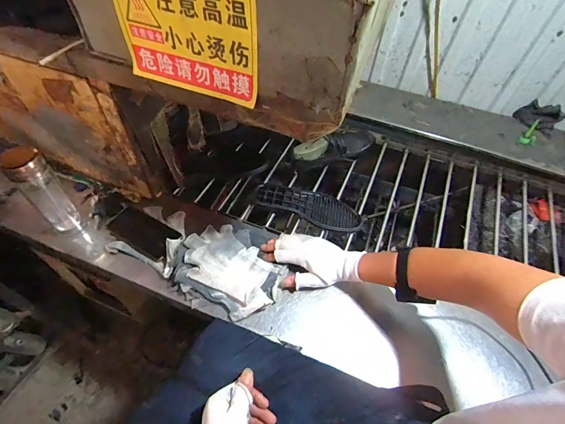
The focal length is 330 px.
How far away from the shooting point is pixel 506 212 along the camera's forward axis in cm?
100.7

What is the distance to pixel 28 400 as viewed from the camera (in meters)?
1.184

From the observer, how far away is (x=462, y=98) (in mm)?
1149

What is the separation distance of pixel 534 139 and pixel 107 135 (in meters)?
1.247

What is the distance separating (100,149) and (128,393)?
958 mm

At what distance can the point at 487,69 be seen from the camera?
107.2 centimetres

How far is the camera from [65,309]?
1.170 metres

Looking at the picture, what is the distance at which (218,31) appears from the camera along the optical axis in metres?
0.396

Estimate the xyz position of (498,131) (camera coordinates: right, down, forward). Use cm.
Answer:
(70.6, -26.2, 106.7)

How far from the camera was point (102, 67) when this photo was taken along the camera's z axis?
0.512m

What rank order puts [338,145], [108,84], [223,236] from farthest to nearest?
[338,145], [223,236], [108,84]

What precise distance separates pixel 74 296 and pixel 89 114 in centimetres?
82.7

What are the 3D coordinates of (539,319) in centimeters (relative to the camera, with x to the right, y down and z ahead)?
(26.7, 11.2, 34.0)

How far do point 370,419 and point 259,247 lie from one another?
0.372 meters

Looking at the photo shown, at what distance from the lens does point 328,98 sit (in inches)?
15.98

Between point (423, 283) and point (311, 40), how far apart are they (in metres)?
0.393

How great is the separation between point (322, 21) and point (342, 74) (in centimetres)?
6.2

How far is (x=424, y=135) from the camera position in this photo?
1009 millimetres

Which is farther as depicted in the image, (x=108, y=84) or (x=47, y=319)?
(x=47, y=319)

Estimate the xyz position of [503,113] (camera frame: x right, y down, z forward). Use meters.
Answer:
(0.793, -0.353, 1.174)

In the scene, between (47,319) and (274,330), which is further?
(47,319)

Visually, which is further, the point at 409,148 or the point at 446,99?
the point at 446,99

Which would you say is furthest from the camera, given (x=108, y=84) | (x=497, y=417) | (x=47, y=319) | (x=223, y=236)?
(x=47, y=319)
